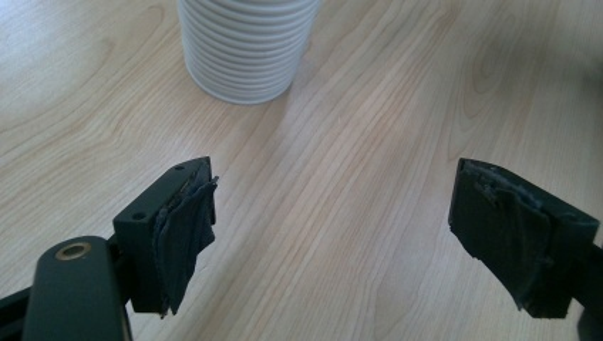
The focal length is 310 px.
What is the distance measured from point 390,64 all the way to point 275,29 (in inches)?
4.93

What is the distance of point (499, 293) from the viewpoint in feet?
0.612

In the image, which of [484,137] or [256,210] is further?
[484,137]

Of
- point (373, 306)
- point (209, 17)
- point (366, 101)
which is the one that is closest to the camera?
point (209, 17)

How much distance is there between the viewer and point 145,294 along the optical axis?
0.071 m

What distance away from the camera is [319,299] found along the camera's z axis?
16.0 cm

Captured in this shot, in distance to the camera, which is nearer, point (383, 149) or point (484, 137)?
point (383, 149)

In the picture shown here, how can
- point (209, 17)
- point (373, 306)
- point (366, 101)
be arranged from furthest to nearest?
point (366, 101) > point (373, 306) > point (209, 17)

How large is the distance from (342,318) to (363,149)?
4.00 inches

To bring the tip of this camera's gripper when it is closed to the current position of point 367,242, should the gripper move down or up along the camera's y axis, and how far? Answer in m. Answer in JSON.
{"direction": "down", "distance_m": 0.034}

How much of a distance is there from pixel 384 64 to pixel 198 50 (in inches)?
5.51

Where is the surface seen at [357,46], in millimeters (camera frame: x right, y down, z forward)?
(43, -95, 236)

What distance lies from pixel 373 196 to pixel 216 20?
0.128 meters

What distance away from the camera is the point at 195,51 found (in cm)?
16.5

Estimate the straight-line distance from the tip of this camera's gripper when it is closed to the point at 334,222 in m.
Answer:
0.069

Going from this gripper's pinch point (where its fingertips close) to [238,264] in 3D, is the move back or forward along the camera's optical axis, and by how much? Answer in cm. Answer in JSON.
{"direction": "forward", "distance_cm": 4.3}

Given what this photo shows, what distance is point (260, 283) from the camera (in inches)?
6.15

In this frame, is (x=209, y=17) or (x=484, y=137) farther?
(x=484, y=137)

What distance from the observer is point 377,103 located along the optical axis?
0.219m

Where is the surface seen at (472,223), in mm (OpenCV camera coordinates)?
(44, 13, 78)

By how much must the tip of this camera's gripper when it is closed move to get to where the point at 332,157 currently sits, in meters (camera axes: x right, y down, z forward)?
(0.010, -0.016, 0.080)

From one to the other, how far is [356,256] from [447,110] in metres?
0.138

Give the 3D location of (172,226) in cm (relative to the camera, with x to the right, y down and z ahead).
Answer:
(-3.1, 1.3, 7.3)

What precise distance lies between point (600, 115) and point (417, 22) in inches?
7.46

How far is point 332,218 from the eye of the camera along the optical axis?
17.9 cm

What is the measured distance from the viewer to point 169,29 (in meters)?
0.201

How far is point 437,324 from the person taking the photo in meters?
0.170
